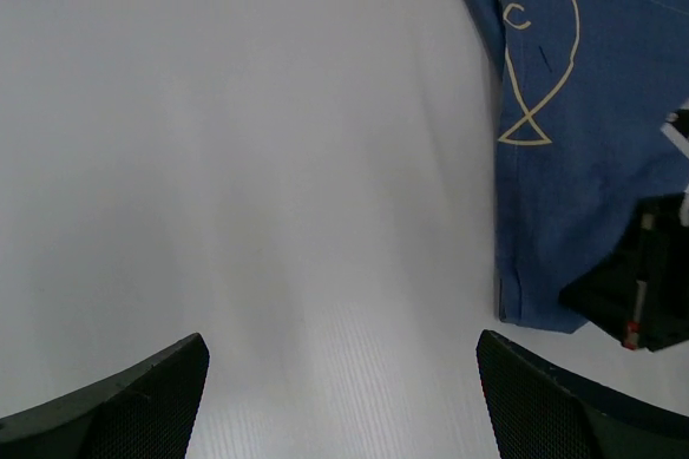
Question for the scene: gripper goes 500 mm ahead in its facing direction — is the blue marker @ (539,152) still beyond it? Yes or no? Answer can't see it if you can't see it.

can't see it

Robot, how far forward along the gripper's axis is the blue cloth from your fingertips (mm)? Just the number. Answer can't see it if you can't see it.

312

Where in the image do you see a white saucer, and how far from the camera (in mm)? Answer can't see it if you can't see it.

can't see it

